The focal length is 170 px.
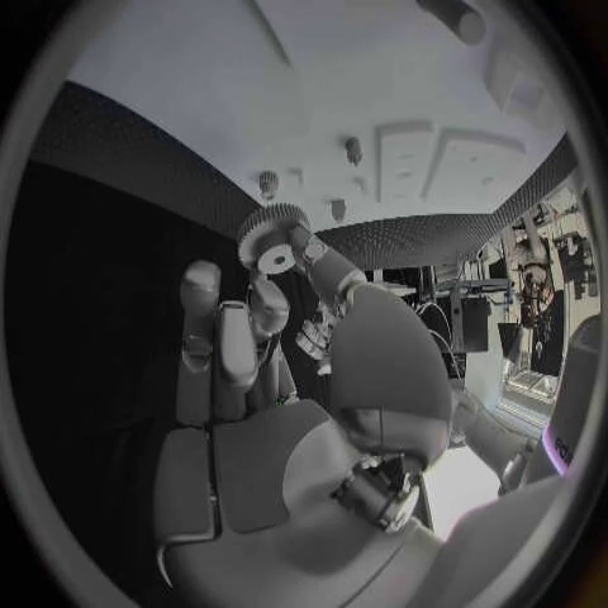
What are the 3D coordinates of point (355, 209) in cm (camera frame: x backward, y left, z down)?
(-23.9, -8.6, -11.7)

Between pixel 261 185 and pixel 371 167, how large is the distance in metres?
0.122

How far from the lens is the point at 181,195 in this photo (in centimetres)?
17.6

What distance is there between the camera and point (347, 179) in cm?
17.6

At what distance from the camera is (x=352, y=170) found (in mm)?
162

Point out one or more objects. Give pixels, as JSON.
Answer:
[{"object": "small toothed gear", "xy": [270, 240]}]

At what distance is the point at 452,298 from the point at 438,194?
1110 mm

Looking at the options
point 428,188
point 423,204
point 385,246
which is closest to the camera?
point 428,188

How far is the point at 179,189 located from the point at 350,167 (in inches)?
8.15

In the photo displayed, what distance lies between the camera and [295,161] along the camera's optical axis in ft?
0.500

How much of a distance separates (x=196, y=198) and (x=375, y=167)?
0.226 metres

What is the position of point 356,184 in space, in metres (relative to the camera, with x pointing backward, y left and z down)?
(-0.183, -0.070, -0.118)

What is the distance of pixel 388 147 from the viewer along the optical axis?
11.8 centimetres

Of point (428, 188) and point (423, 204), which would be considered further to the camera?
point (423, 204)

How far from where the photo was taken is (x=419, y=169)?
135mm

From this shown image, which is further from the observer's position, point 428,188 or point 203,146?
point 428,188

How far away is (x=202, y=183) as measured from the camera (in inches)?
6.52

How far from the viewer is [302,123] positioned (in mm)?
111
